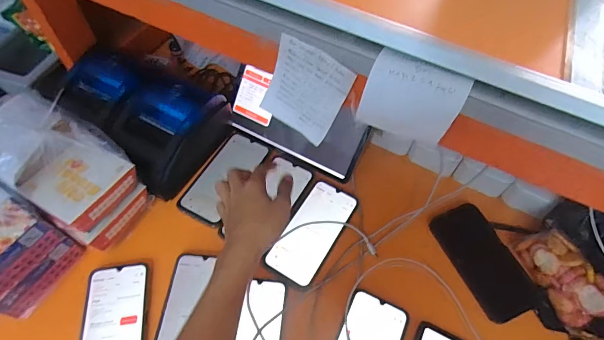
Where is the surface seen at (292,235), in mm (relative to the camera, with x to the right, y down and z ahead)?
(-15, 99, 557)

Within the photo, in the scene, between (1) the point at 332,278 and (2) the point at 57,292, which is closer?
(1) the point at 332,278

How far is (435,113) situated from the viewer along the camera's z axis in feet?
1.010

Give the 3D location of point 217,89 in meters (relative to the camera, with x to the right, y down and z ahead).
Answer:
(-0.165, -0.157, 0.723)

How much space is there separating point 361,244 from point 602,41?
0.359 m

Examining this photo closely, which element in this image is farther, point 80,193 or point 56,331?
point 56,331

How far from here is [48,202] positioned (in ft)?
1.521

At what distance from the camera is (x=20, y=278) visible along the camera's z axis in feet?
1.508

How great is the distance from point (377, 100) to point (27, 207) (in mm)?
439

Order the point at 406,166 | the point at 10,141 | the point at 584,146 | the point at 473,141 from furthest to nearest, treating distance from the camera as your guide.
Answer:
the point at 406,166 > the point at 10,141 > the point at 473,141 > the point at 584,146

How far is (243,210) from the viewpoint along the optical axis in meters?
0.448

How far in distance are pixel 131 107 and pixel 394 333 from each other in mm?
501

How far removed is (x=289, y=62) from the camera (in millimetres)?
354

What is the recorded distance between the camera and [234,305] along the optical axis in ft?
1.280

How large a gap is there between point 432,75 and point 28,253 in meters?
0.500

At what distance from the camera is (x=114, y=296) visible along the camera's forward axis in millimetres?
496

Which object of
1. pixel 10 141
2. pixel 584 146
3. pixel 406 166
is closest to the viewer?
pixel 584 146

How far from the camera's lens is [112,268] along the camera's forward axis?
52.0 centimetres

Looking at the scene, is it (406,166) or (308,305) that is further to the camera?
(406,166)

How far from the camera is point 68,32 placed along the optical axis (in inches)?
22.98

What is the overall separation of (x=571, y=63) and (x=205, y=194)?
0.485 metres

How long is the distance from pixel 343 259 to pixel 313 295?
6.7 centimetres

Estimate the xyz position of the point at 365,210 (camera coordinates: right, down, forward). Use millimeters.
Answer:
(99, 63, 576)
